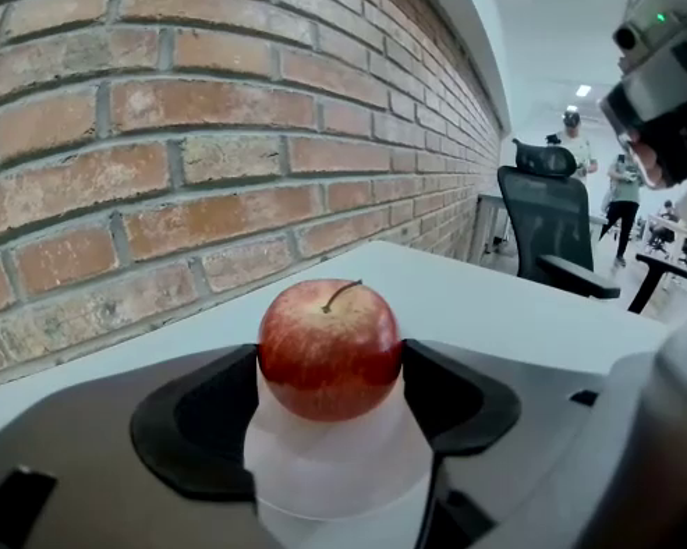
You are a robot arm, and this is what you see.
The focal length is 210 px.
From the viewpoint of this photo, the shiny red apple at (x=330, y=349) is 80 mm away.
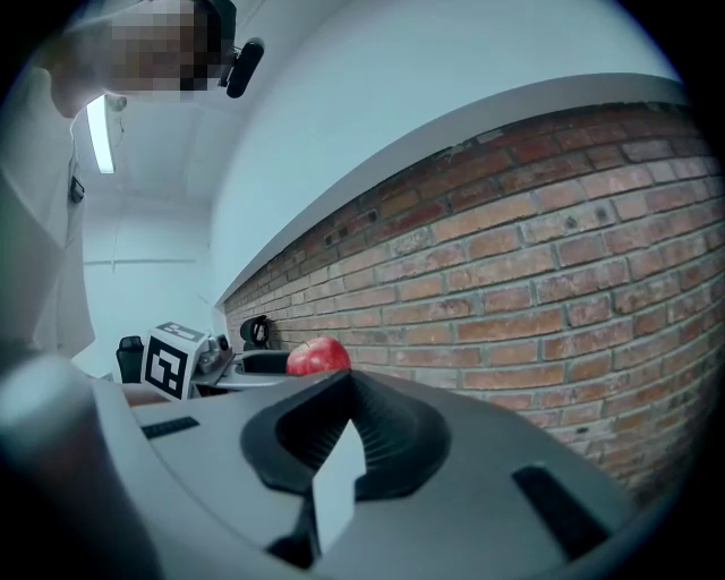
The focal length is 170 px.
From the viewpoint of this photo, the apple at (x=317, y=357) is 185 mm away.
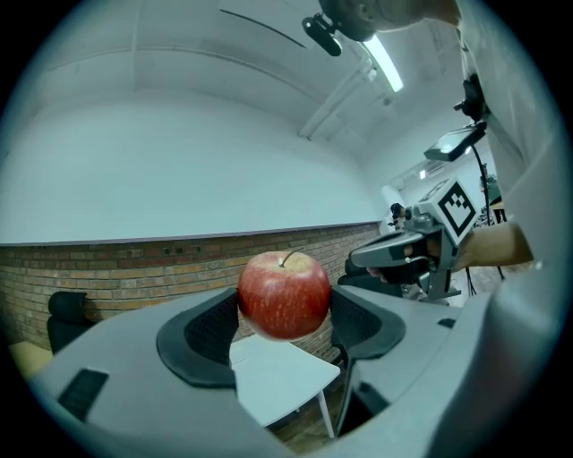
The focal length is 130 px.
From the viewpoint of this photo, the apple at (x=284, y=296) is 73 mm away.
